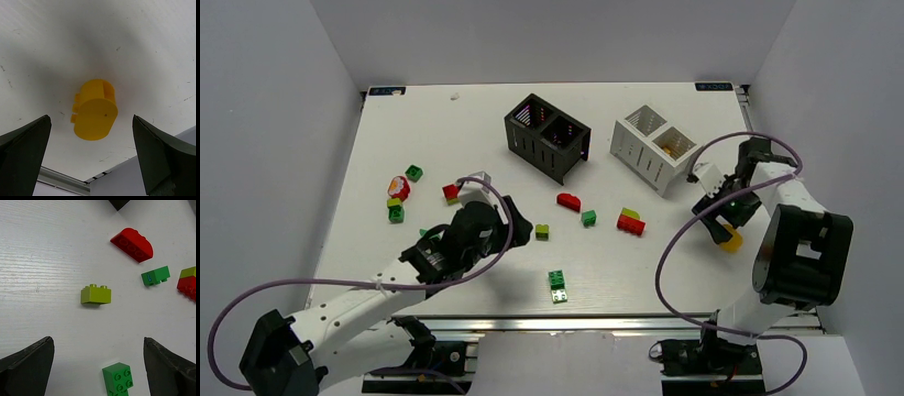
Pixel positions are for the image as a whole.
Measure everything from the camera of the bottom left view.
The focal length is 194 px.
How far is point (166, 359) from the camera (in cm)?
9.6
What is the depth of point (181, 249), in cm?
37.4
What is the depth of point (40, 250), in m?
0.248
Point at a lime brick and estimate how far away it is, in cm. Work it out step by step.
Position in the image: (96, 294)
Opposite edges: (80, 294), (111, 294)
Apparent size = 111 - 80 = 31 px
Real size: about 4.3 cm
Distance = focal length * real size / apparent size = 194 * 4.3 / 31 = 26.9 cm
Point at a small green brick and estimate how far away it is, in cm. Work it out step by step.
Position in the image: (156, 275)
Opposite edges: (143, 281), (169, 272)
Apparent size = sqrt((169 - 143)^2 + (281 - 272)^2) = 28 px
Real size: about 4.4 cm
Distance = focal length * real size / apparent size = 194 * 4.4 / 28 = 30.5 cm
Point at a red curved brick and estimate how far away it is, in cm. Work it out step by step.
Position in the image: (132, 244)
Opposite edges: (119, 233), (152, 257)
Apparent size = sqrt((152 - 119)^2 + (257 - 233)^2) = 41 px
Real size: about 6.3 cm
Distance = focal length * real size / apparent size = 194 * 6.3 / 41 = 29.8 cm
